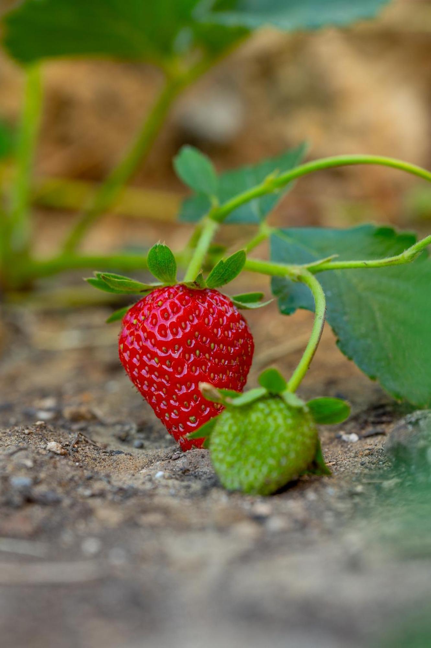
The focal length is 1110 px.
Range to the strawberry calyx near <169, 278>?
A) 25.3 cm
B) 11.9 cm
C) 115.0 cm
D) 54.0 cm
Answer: A
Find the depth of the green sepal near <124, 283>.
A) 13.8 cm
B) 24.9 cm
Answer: B
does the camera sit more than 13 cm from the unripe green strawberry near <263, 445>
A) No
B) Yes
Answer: B
